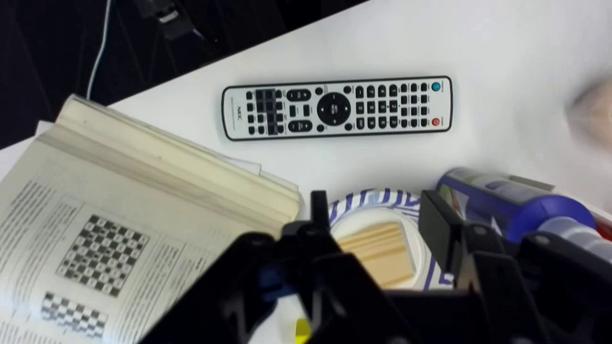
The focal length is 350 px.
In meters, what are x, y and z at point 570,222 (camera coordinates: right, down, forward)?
(0.144, 0.027, 0.193)

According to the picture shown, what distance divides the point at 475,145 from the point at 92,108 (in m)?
0.366

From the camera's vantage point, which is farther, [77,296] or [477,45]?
[477,45]

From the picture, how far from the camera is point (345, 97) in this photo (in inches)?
12.45

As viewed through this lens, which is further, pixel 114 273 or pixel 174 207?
pixel 174 207

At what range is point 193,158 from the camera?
0.331 m

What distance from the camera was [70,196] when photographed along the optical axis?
0.979 feet

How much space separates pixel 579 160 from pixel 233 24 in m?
0.922

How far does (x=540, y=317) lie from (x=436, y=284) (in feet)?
0.890

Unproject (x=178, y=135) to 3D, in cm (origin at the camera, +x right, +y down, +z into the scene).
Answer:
(-12.3, -3.6, 33.2)

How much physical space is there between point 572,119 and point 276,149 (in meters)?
0.287

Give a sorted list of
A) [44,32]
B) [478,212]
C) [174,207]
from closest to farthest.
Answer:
[478,212] → [174,207] → [44,32]

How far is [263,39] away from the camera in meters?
1.018

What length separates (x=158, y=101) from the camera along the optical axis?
329mm

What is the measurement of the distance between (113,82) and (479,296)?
1.149 meters

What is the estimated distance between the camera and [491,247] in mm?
111

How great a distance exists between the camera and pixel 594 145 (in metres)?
0.341

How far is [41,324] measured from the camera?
1.027 feet

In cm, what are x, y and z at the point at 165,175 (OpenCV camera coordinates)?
(-13.3, 0.2, 32.7)

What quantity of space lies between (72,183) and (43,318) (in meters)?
0.112

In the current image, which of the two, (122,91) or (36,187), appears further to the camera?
(122,91)

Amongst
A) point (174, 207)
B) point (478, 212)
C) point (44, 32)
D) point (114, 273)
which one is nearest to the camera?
point (478, 212)

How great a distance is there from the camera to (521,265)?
113 millimetres
